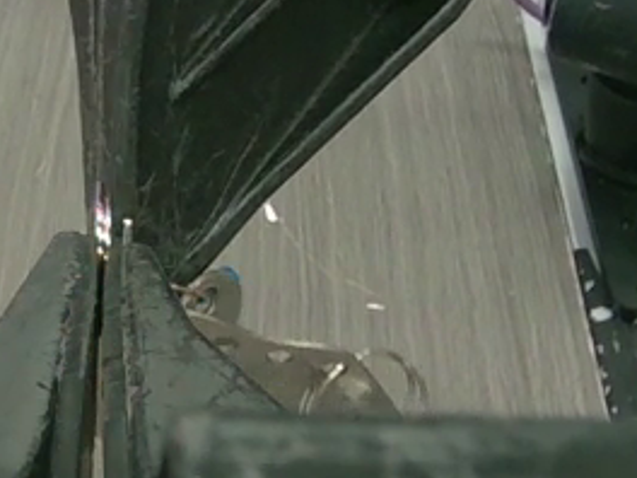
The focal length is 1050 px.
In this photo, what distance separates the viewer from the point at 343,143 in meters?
0.611

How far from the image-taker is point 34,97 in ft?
2.184

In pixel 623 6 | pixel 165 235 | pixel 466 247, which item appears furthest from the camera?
pixel 466 247

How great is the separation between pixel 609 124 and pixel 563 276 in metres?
0.077

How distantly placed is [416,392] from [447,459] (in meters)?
0.477

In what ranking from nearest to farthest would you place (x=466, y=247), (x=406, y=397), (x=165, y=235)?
(x=165, y=235) → (x=406, y=397) → (x=466, y=247)

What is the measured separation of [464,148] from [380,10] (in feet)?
1.372

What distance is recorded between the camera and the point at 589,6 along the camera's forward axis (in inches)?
18.54

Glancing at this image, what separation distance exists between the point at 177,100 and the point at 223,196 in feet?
0.061

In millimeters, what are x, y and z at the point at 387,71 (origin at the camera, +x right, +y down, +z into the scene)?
(11, -29, 186)

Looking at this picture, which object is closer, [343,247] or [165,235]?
[165,235]

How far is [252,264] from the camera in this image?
56.4 cm

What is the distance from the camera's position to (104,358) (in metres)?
0.102

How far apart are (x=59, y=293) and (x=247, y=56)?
71 mm

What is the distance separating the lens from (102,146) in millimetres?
164

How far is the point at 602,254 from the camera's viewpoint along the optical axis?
536 millimetres

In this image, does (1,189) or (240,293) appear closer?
(240,293)

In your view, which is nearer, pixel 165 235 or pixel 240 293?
pixel 165 235

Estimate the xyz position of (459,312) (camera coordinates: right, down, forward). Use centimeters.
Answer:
(6.5, 3.4, 53.4)

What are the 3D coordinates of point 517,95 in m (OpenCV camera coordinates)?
(0.110, -0.083, 0.621)

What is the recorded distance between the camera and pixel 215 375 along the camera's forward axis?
95 millimetres

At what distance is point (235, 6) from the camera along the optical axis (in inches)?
6.76
